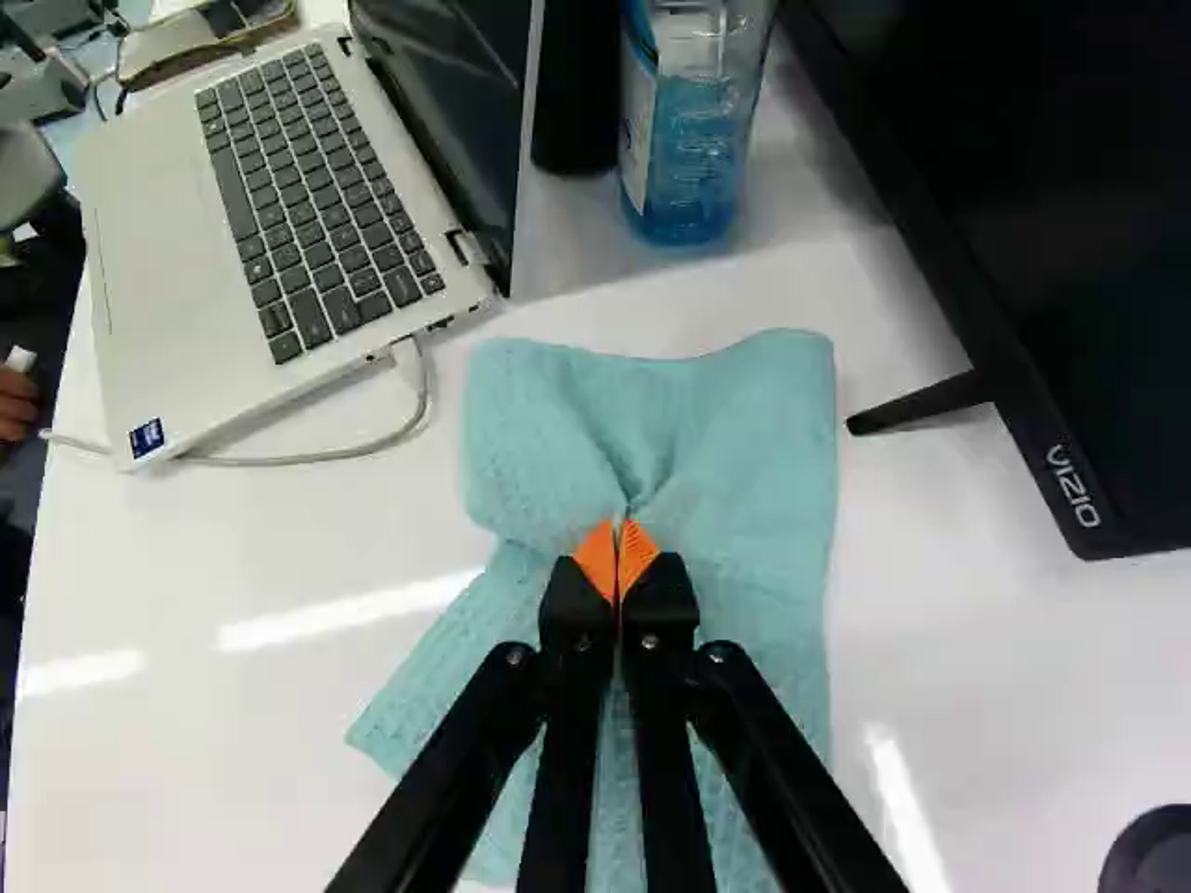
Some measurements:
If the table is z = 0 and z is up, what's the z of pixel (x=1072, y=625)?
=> About 0.0 centimetres.
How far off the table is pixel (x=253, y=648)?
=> About 0.0 centimetres.
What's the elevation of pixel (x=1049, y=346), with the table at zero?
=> About 7.2 centimetres.
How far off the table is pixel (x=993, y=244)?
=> About 7.5 centimetres.
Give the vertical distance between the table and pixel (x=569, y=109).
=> About 4.0 centimetres.
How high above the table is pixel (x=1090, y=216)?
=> About 10.7 centimetres.
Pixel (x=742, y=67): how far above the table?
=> About 8.7 centimetres.
